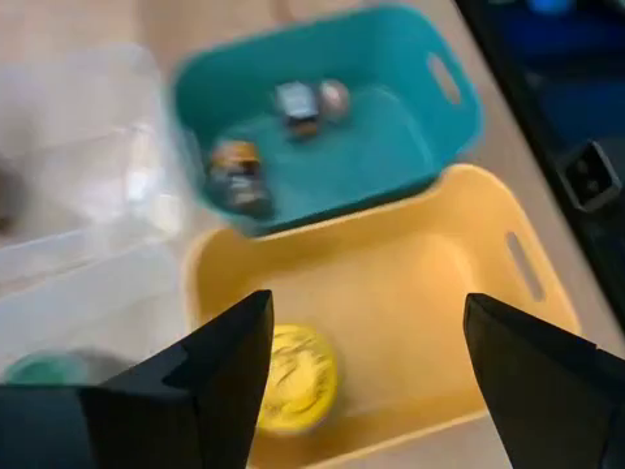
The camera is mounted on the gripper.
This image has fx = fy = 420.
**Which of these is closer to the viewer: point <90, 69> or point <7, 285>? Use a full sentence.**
Of point <90, 69> and point <7, 285>, the camera is closer to point <7, 285>.

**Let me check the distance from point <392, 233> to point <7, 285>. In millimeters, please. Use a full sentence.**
The estimated distance from point <7, 285> to point <392, 233> is 301 millimetres.

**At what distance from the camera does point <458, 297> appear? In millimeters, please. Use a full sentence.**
The camera sees point <458, 297> at a depth of 310 millimetres.

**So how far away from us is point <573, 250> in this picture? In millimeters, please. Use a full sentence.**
As far as I can tell, point <573, 250> is 327 millimetres from the camera.

